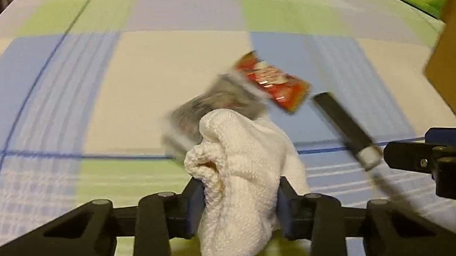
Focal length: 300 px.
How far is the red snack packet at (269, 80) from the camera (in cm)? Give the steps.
Real size ≈ 7.0 cm
Edges: (237, 61), (302, 100)
Size in pixels = √((302 − 237)² + (100 − 61)²) = 76 px
Distance = focal length × real size / size in pixels = 300 × 7.0 / 76 = 27.6 cm
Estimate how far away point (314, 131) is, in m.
0.251
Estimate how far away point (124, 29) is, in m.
0.327
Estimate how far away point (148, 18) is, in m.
0.352
